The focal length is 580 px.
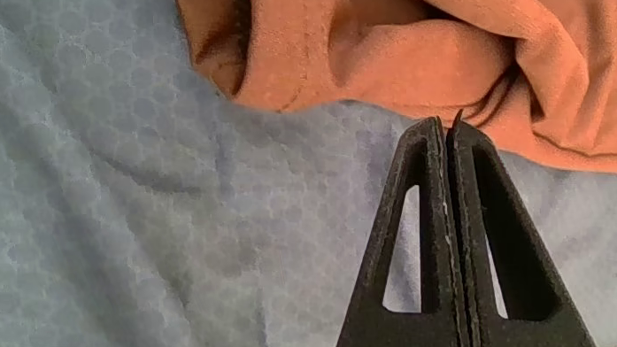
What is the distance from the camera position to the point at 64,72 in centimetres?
16.5

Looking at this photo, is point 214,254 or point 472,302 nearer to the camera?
point 472,302

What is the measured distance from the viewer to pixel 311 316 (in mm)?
223

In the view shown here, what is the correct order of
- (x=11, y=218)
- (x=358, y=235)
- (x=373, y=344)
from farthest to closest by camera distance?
(x=358, y=235), (x=11, y=218), (x=373, y=344)

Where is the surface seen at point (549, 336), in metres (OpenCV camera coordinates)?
(0.033, 0.023, 0.077)

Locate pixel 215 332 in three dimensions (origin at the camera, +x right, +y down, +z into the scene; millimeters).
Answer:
(-30, 53, 202)

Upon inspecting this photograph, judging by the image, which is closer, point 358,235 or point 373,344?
point 373,344

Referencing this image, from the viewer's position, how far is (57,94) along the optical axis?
0.17m

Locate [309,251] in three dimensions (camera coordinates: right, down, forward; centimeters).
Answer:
(0.1, 2.9, 21.8)

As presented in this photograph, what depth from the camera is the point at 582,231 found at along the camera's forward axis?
1.067 ft

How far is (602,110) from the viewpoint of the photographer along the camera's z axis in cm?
27.0

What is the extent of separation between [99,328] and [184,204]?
4.3 cm

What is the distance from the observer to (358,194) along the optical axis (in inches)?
8.98

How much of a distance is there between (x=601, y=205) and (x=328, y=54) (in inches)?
9.43

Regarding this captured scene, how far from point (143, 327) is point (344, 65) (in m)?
0.09

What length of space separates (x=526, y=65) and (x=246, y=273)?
0.422 feet

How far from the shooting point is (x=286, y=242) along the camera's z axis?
0.21 meters

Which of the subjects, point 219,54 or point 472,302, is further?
point 219,54

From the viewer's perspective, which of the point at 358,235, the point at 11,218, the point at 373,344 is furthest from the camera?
the point at 358,235

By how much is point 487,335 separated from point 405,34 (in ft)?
0.42

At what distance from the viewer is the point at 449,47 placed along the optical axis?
0.20 meters

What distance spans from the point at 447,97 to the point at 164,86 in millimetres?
101

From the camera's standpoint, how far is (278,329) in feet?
0.70
